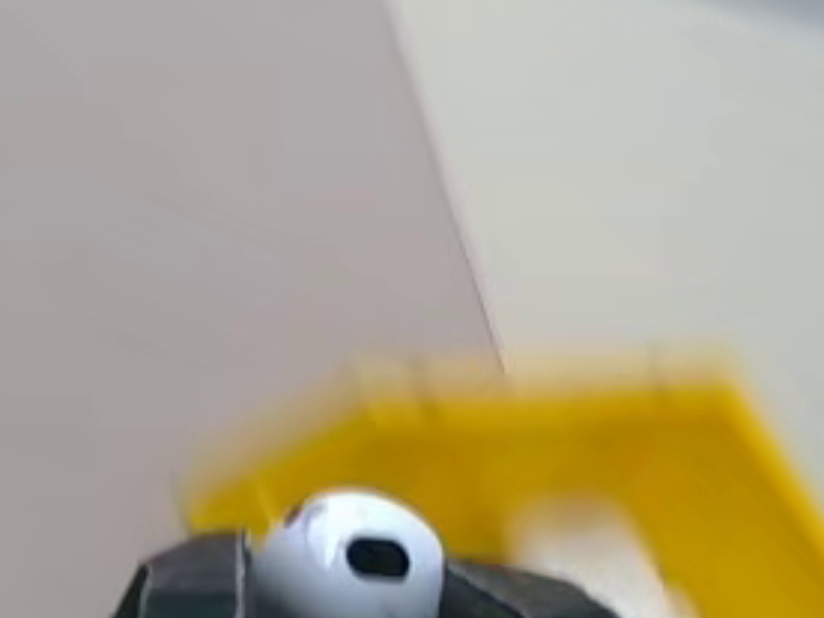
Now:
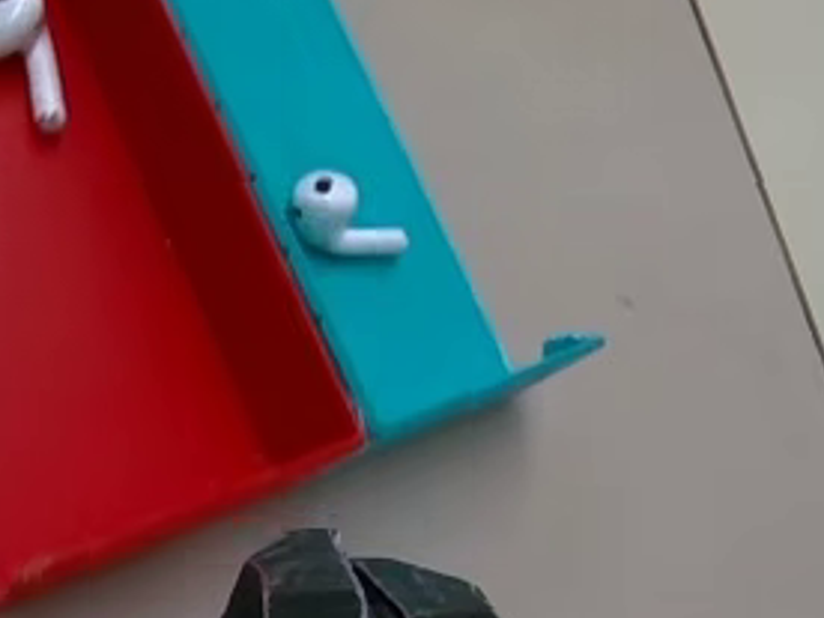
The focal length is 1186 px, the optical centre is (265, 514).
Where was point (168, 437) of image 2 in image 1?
out of view
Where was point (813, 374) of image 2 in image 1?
out of view
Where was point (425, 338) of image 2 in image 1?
out of view
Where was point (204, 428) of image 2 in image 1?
out of view
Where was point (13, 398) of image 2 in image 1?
out of view
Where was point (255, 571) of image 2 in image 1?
on the gripper
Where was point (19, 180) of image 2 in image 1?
out of view
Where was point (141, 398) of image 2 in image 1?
out of view
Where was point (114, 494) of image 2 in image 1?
out of view
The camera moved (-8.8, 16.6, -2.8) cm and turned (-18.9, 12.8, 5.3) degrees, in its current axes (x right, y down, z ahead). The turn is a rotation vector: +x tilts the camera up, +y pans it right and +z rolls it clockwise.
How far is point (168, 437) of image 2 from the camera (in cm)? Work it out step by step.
In image 1: out of view, so can't triangulate
Depth by eye: about 23.1 cm
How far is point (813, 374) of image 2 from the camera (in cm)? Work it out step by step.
In image 1: out of view, so can't triangulate
Depth by eye: about 35.4 cm
